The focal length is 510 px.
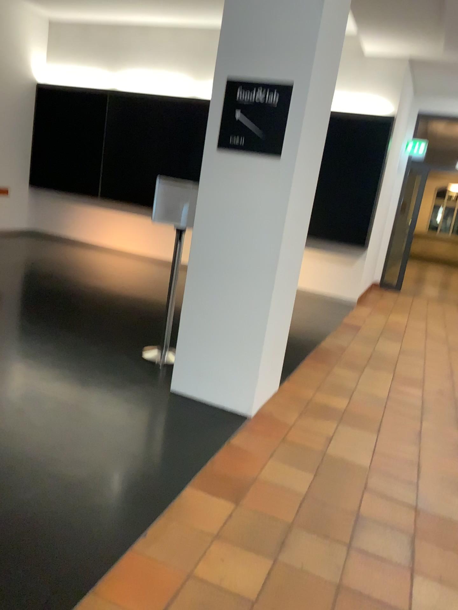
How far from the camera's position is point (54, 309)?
14.5 feet

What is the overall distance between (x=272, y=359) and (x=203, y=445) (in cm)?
88

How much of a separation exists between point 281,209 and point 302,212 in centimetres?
30

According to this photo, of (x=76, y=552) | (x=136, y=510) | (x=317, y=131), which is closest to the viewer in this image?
(x=76, y=552)

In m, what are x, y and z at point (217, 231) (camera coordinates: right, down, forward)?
(-0.07, -0.41, 3.10)

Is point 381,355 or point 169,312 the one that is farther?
point 381,355

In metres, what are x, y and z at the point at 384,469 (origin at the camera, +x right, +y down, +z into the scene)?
(0.82, 0.90, 2.67)

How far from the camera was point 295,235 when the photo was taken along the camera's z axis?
3068 mm

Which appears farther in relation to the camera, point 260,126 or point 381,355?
point 381,355

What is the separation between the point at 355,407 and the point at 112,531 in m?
1.98

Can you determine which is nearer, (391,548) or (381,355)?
(391,548)

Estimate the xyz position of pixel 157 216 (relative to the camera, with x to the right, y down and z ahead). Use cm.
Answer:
(-54, -62, 386)

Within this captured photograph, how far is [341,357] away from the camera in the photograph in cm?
439

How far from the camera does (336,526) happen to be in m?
2.14

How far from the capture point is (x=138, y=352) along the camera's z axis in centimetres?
381

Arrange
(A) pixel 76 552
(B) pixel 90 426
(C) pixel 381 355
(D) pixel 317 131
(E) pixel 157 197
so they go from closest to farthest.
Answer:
(A) pixel 76 552
(B) pixel 90 426
(D) pixel 317 131
(E) pixel 157 197
(C) pixel 381 355

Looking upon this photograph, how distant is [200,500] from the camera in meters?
2.19

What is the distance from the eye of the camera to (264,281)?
9.95ft

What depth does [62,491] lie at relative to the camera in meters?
2.10

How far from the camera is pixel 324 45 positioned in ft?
9.18

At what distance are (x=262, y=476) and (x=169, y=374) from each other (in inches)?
49.1

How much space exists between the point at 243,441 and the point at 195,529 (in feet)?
2.54

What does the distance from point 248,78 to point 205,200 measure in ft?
2.39
